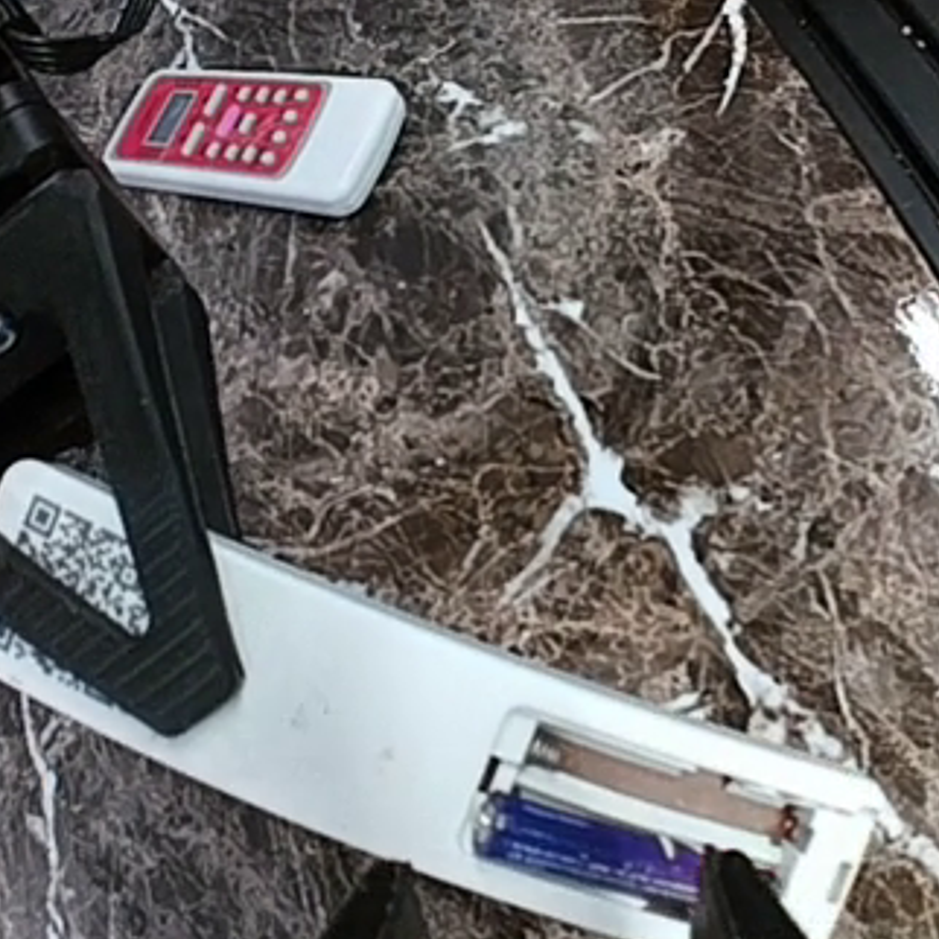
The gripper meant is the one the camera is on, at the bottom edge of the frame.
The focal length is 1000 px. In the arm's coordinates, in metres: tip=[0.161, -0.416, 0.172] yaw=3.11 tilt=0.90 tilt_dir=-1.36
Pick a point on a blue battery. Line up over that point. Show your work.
Blue battery: pixel (523, 832)
Going straight down, the gripper lands at: (653, 871)
Gap right in the image ≈ -0.017 m
Gap up in the image ≈ 0.006 m
Image right, in the arm's axes = (cos(yaw), sin(yaw)) = (cos(3.11), sin(3.11)) = (-1.000, 0.032)
Image up, in the arm's axes = (-sin(yaw), cos(yaw)) = (-0.032, -1.000)
Move = gap right × image right + gap up × image up = -0.017 × (-1.000, 0.032) + 0.006 × (-0.032, -1.000) = (0.017, -0.007) m
New position = tip + move = (0.161, -0.416) + (0.017, -0.007) = (0.178, -0.423) m
Length of the move = √(0.017² + (-0.007)²) = 0.018 m
Lined up already (within 0.02 m)? 0.018 < 0.02, so yes
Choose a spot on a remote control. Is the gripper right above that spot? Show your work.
Remote control: pixel (298, 144)
Going straight down, the gripper lands at: (653, 871)
Gap right in the image ≈ -0.135 m
Gap up in the image ≈ 0.235 m
Image right, in the arm's axes = (cos(yaw), sin(yaw)) = (cos(3.11), sin(3.11)) = (-1.000, 0.032)
Image up, in the arm's axes = (-sin(yaw), cos(yaw)) = (-0.032, -1.000)
Move = gap right × image right + gap up × image up = -0.135 × (-1.000, 0.032) + 0.235 × (-0.032, -1.000) = (0.127, -0.239) m
New position = tip + move = (0.161, -0.416) + (0.127, -0.239) = (0.288, -0.655) m
Length of the move = √(0.127² + (-0.239)²) = 0.271 m
Lined up (within 0.02 m)? 0.271 ≥ 0.02, so no
